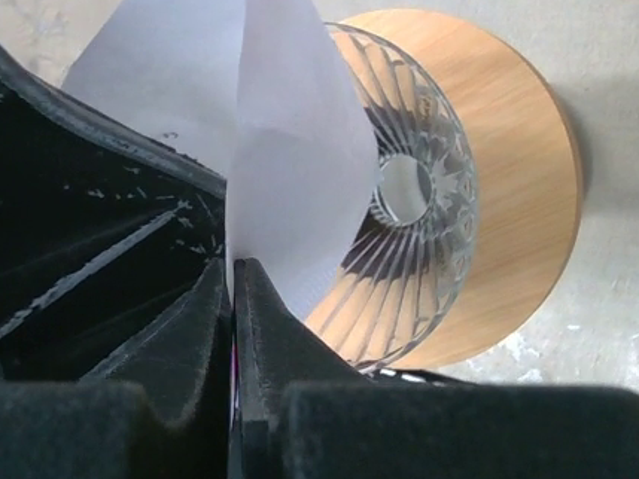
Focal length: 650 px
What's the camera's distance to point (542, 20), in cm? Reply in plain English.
From the lens, point (542, 20) is about 32.2 centimeters away.
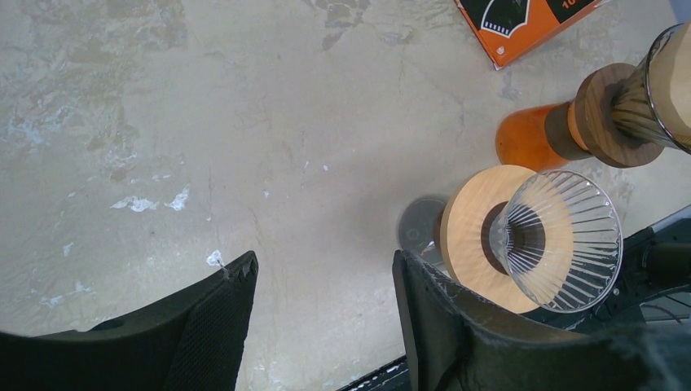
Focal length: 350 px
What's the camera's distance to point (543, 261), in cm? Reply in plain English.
From the lens, point (543, 261) is about 28.6 centimeters away.
